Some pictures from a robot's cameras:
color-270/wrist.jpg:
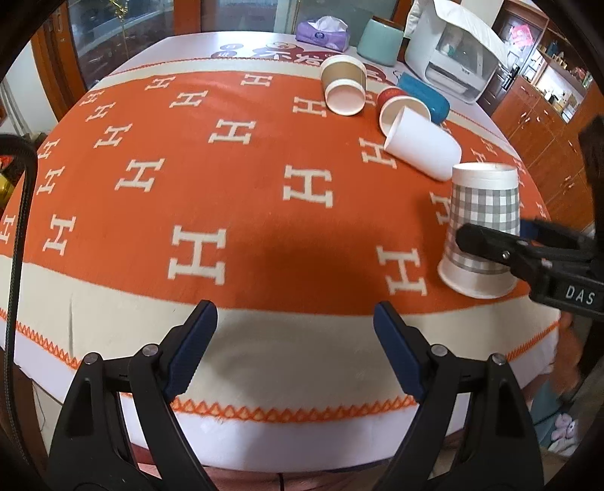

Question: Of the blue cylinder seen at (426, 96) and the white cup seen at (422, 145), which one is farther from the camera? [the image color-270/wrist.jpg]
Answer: blue cylinder

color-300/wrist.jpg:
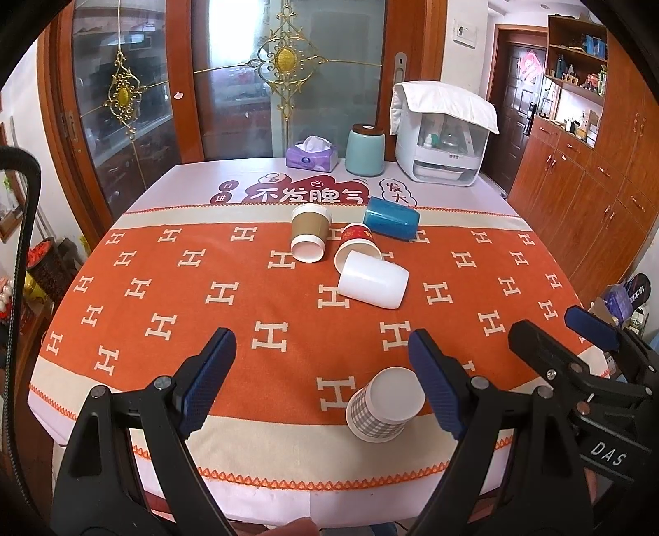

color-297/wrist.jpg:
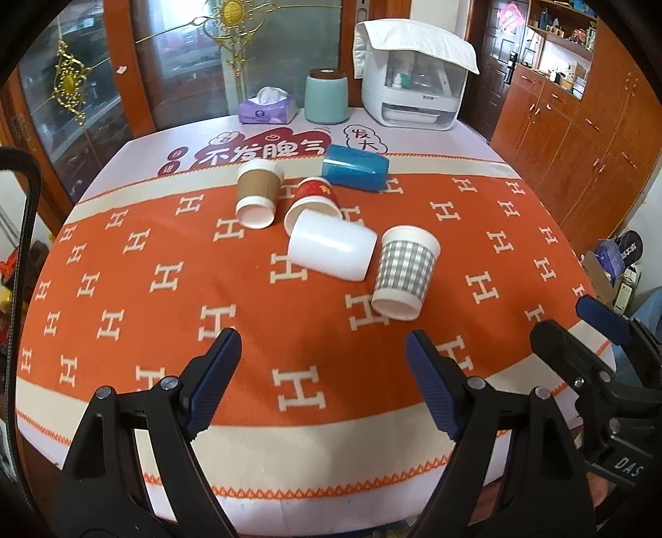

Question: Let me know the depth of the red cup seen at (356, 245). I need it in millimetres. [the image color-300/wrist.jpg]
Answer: 370

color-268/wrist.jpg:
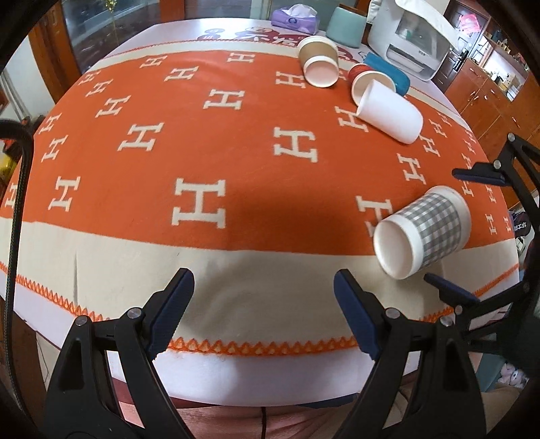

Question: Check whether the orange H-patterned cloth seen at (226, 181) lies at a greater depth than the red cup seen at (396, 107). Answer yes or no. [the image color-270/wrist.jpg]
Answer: no

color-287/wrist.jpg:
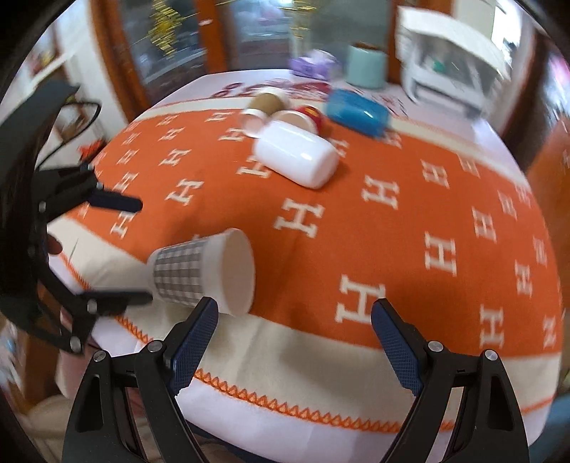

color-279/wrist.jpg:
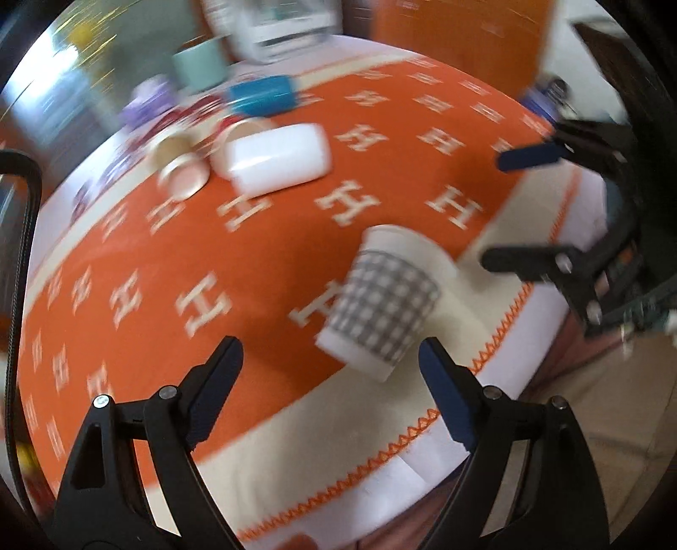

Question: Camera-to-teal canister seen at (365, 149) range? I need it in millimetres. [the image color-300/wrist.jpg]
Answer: 640

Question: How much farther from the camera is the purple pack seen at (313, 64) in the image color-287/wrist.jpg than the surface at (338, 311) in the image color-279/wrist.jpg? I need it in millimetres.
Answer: 317

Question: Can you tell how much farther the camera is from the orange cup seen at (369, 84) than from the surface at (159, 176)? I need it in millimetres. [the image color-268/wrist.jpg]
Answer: 47

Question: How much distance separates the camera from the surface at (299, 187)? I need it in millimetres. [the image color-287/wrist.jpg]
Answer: 269

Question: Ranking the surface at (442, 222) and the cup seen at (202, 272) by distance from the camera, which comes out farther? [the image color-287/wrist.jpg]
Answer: surface at (442, 222)

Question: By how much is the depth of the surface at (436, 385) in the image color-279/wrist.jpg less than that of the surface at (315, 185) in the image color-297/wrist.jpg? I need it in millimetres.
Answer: 233

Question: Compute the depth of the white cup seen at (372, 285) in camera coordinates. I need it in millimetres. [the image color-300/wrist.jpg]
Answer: 343

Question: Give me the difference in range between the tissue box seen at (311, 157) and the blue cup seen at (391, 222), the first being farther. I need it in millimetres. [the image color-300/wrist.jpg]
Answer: 218

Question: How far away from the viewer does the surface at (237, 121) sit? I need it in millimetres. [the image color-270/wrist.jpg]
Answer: 248

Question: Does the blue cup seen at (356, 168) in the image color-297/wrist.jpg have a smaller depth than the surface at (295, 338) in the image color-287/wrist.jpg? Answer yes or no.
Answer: no

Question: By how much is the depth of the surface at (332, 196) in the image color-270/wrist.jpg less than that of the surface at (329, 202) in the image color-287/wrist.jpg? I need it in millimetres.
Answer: 41

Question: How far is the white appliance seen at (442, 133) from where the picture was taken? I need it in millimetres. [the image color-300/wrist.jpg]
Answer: 602

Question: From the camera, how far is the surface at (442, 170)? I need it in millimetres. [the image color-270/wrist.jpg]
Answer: 233

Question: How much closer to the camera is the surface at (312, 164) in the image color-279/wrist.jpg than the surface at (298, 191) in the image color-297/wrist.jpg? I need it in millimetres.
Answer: 90

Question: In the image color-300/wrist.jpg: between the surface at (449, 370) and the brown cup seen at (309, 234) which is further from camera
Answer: brown cup seen at (309, 234)

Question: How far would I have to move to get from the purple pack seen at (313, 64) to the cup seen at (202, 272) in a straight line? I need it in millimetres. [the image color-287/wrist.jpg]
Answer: 650

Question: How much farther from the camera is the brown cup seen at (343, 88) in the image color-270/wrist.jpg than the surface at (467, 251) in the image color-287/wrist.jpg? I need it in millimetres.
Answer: 38

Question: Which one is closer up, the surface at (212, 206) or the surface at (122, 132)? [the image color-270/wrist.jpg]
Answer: surface at (212, 206)

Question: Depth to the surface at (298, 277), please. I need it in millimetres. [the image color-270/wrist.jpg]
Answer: 174

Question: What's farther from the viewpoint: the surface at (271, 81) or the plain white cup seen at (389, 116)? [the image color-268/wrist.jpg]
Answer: surface at (271, 81)

